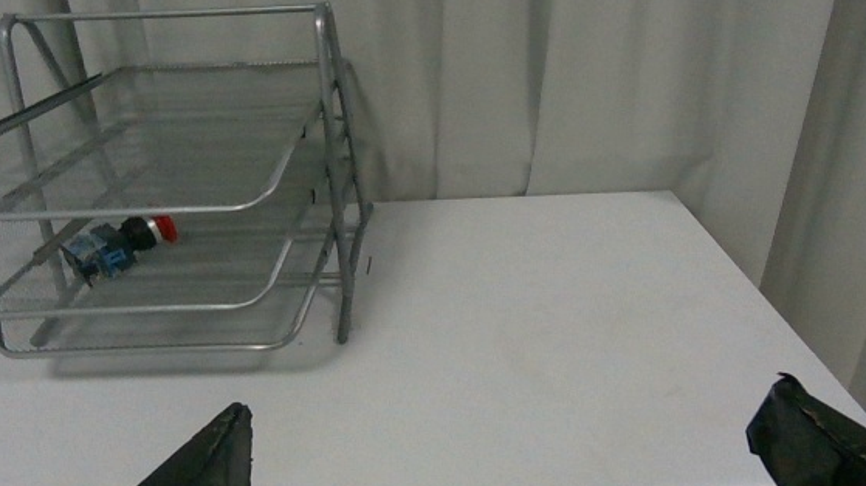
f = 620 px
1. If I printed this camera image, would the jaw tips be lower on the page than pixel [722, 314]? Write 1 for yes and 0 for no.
1
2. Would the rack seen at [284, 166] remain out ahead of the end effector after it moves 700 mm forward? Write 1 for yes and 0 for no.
0
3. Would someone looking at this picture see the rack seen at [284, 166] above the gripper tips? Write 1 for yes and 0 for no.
1
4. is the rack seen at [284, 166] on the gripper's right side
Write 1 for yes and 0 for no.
0
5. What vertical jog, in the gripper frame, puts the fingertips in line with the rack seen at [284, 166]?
down: 89 mm
